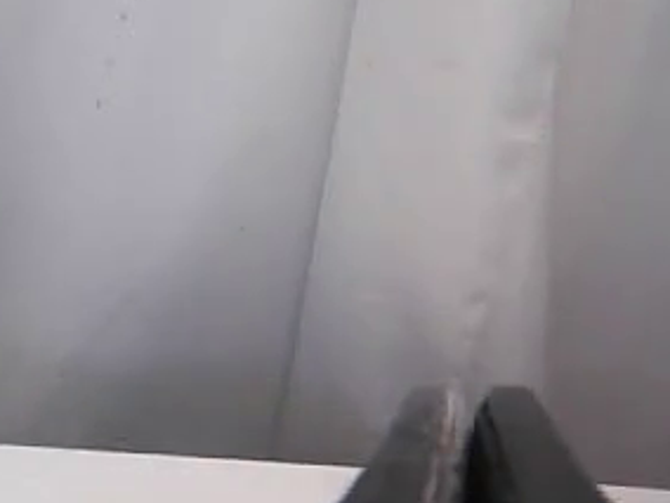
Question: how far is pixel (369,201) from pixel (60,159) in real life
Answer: 219 mm

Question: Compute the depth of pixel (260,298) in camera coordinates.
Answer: 865 mm

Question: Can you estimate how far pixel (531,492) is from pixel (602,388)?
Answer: 810 mm

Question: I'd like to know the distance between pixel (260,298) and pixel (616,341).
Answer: 269 mm

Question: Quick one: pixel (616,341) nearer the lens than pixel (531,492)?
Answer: No

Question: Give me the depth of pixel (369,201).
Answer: 819 mm

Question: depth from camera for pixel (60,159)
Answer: 843 mm

